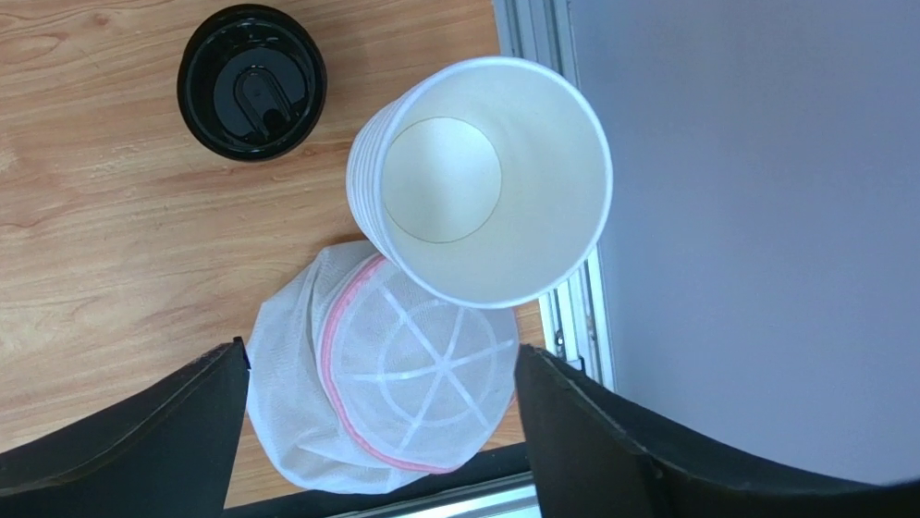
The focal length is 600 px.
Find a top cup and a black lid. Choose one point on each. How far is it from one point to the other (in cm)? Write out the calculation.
Top cup: at (480, 171), depth: about 29.8 cm
Black lid: at (254, 69), depth: about 37.2 cm
Offset across the image: about 15.0 cm
Depth offset = 37.2 - 29.8 = 7.4 cm
Straight-line distance = sqrt(offset across the image^2 + depth offset^2) = sqrt(15.0^2 + 7.4^2) = 16.7 cm
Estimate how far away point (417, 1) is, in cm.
40.7
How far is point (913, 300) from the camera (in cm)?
22.3
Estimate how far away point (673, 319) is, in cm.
39.0
